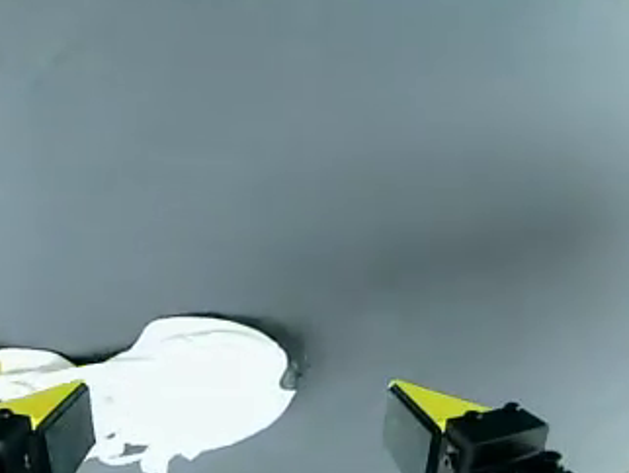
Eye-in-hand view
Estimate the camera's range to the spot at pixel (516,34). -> 0.333 m
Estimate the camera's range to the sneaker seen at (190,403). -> 0.247 m
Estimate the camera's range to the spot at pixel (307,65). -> 0.310 m
